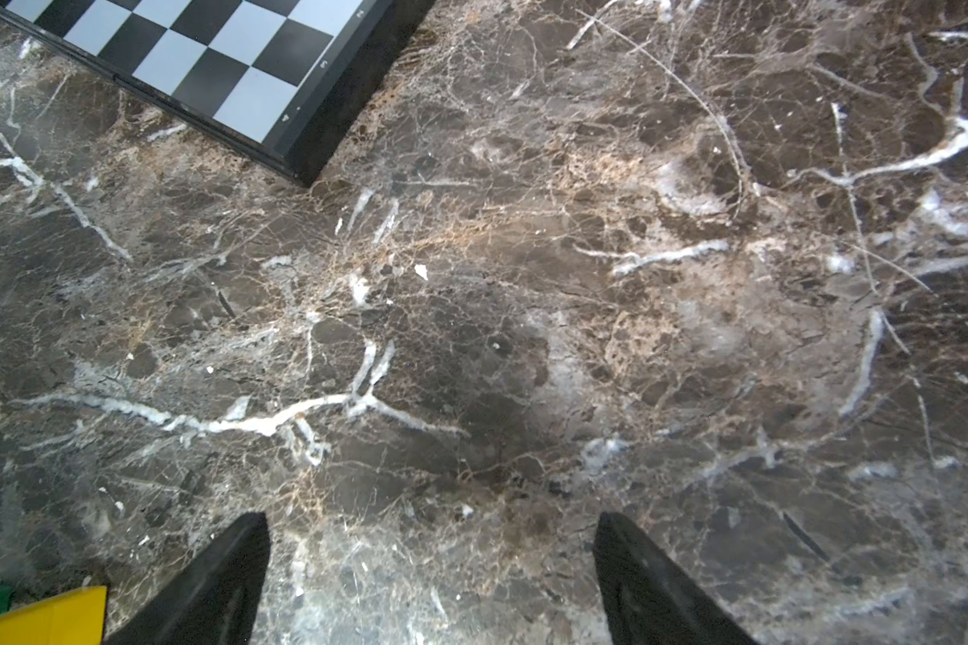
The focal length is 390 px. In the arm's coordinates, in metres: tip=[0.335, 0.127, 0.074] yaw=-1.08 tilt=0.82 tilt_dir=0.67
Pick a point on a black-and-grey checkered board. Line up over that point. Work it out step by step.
Black-and-grey checkered board: pixel (219, 25)
Where the gripper would land: (459, 500)
Error right in the picture ≈ -0.122 m
Error up in the picture ≈ 0.217 m
Picture right, in the arm's axes = (cos(yaw), sin(yaw)) = (cos(-1.08), sin(-1.08)) = (0.471, -0.882)
Picture up, in the arm's axes = (-sin(yaw), cos(yaw)) = (0.882, 0.471)
Move = error right × picture right + error up × picture up = -0.122 × (0.471, -0.882) + 0.217 × (0.882, 0.471) = (0.134, 0.210) m
Target = tip + move = (0.335, 0.127) + (0.134, 0.210) = (0.469, 0.337) m
Distance to move = √(0.134² + 0.210²) = 0.249 m
Lined up before the move (within 0.02 m)? 0.249 ≥ 0.02, so no
